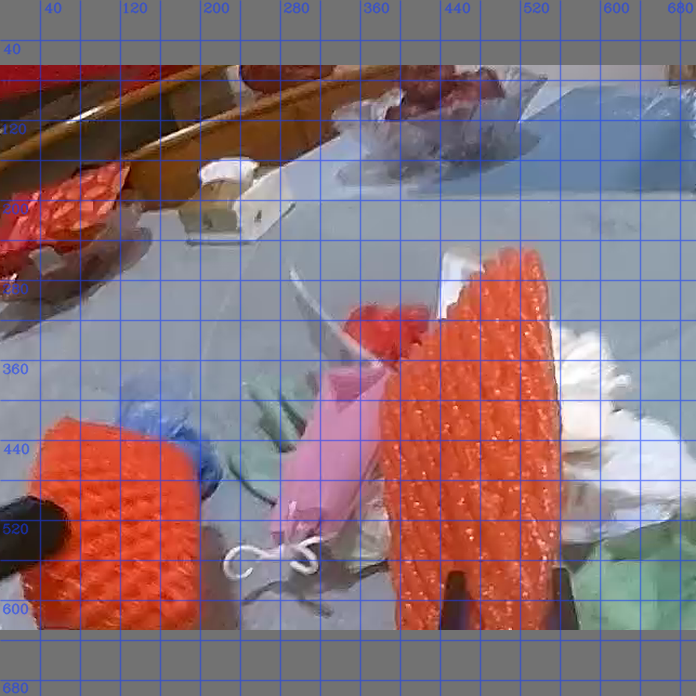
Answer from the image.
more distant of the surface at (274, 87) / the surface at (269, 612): the surface at (274, 87)
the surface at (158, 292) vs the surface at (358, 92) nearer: the surface at (158, 292)
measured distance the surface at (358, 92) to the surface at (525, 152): 0.846 m
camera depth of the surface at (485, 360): 0.149 m
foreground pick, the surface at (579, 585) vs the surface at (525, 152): the surface at (579, 585)
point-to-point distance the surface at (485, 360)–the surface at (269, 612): 0.185 m
